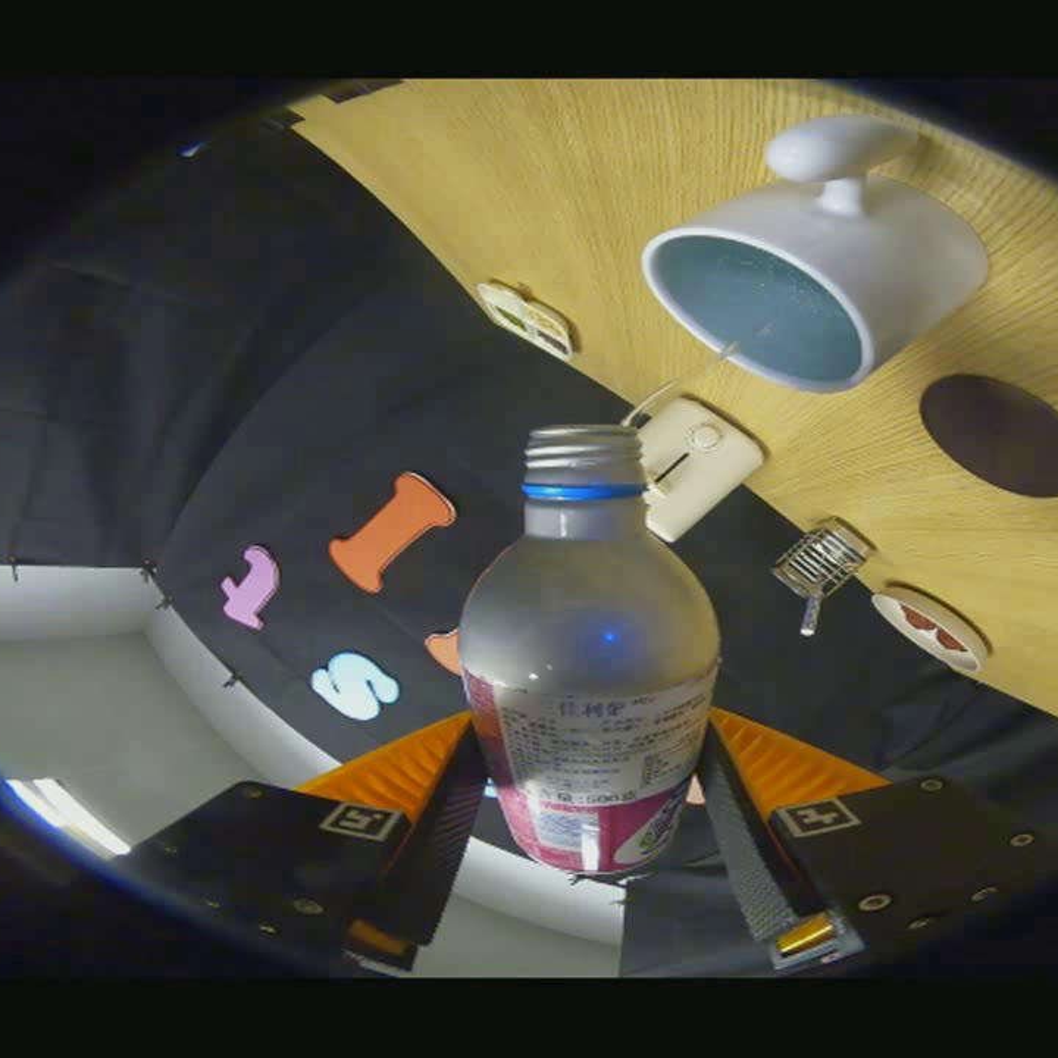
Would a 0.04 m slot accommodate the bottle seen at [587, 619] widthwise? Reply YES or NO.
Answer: NO
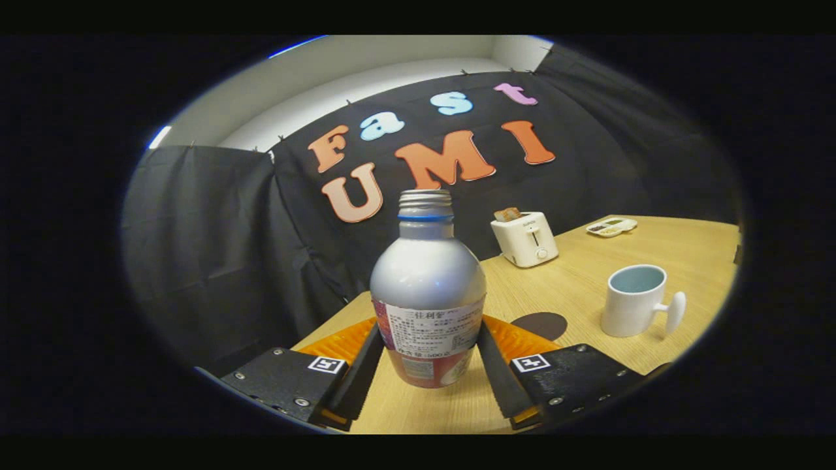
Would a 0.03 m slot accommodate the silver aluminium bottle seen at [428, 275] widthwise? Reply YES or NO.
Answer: NO
